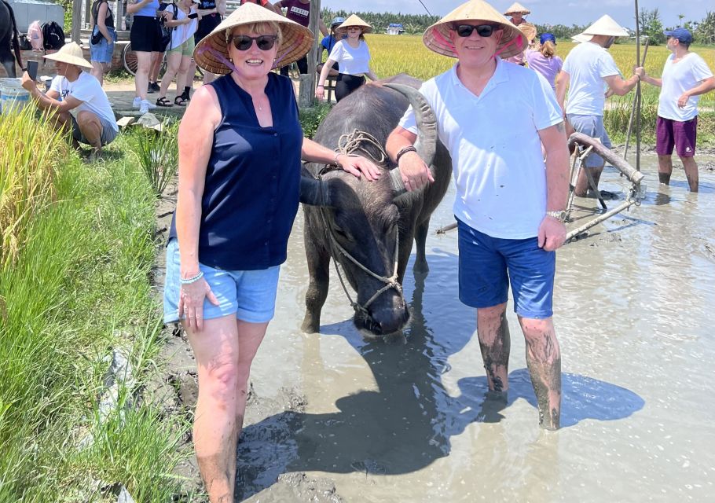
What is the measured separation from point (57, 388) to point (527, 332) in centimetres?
226

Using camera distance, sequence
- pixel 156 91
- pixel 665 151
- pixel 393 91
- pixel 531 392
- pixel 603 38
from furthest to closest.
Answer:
pixel 156 91 > pixel 665 151 > pixel 603 38 > pixel 393 91 > pixel 531 392

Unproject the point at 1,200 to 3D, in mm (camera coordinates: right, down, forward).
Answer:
(-2071, -299, 3965)

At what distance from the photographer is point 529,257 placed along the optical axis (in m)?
3.34

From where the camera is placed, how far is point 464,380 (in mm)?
4262

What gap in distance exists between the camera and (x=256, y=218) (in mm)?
2695

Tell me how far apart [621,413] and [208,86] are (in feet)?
9.37

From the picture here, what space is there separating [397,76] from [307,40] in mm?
3341

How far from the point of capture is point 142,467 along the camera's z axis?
259cm

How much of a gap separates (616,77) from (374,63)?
18.2m

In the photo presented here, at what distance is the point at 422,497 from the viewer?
3100 mm

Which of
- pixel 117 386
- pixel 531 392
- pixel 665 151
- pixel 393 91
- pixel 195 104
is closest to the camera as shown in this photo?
pixel 195 104

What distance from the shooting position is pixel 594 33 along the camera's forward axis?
7.86 metres

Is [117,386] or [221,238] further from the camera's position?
[117,386]

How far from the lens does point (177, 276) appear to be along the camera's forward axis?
8.89ft

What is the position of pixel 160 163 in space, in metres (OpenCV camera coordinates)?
(-1.99, -0.88, 6.89)

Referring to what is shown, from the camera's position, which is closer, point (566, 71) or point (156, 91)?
point (566, 71)

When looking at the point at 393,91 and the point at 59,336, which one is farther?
the point at 393,91

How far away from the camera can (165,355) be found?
3.92 metres

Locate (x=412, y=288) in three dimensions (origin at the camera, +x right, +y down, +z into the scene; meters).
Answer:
(0.48, 0.32, 5.89)

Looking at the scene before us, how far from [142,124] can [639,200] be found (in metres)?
5.85

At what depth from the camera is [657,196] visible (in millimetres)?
9188

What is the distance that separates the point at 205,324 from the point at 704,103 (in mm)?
16871
